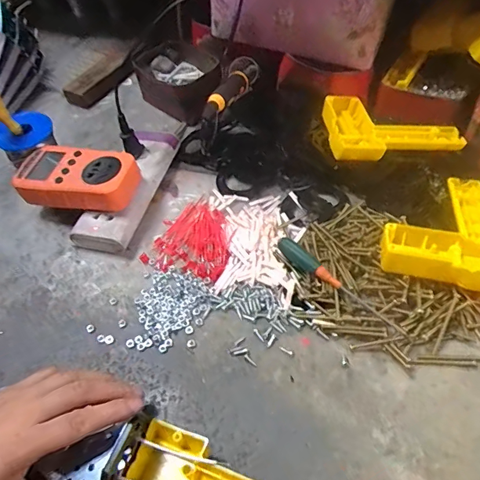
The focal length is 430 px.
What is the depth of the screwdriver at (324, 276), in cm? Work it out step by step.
Edge pixels: (280, 240), (406, 337)
Real span across the line of sight ≈ 15.1 cm
Span in pixels = √((406 − 280)² + (337 − 240)²) = 159 px
Depth = focal length × real span ÷ span in pixels = 430 × 15.1 ÷ 159 = 40.8 cm
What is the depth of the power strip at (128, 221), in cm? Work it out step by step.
Edge pixels: (170, 133), (91, 250)
Real span across the line of sight ≈ 16.3 cm
Span in pixels = √((170 − 91)² + (250 − 133)²) = 141 px
Depth = focal length × real span ÷ span in pixels = 430 × 16.3 ÷ 141 = 49.7 cm
